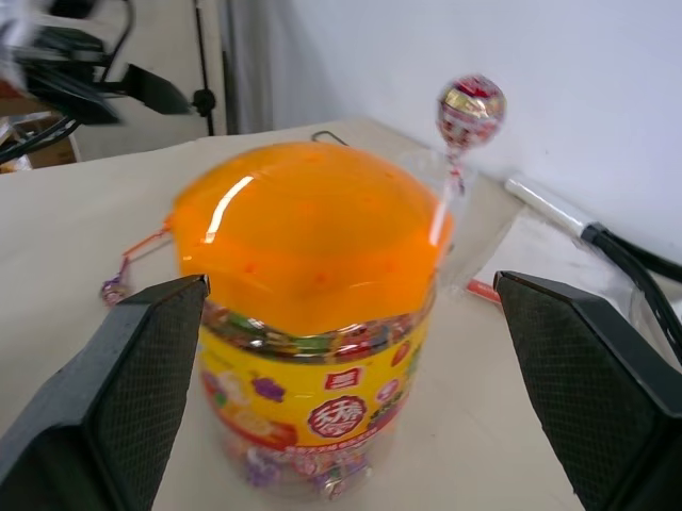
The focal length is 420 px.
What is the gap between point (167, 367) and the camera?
0.251ft

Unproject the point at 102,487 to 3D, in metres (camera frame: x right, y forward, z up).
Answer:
(-0.032, 0.058, -0.033)

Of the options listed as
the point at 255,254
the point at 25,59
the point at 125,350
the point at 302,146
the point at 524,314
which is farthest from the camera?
the point at 25,59

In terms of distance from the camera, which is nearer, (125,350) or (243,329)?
(125,350)

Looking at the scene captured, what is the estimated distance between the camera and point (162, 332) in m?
0.075

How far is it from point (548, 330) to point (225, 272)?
0.424 feet

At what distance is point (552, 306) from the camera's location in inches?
3.10

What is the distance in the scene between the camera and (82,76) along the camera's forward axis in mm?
308

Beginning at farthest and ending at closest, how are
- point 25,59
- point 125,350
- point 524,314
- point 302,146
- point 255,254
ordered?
point 25,59, point 302,146, point 255,254, point 524,314, point 125,350

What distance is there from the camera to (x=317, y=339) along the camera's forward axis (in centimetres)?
18.4

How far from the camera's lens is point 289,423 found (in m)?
0.220

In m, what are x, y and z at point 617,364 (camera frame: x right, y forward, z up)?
(0.042, 0.062, -0.017)

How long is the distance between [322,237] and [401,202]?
0.046m

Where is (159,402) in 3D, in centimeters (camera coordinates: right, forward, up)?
(-3.0, 7.2, -2.6)

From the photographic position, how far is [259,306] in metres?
0.174

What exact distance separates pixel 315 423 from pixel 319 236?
10.6 centimetres

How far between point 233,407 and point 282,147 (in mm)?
146

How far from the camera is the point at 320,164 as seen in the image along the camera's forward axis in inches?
8.34

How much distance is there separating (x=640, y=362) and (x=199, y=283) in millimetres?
84

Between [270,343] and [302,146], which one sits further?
[302,146]

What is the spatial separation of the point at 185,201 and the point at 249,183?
0.035m

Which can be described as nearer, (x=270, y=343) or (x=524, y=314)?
(x=524, y=314)

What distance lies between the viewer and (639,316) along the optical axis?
447mm
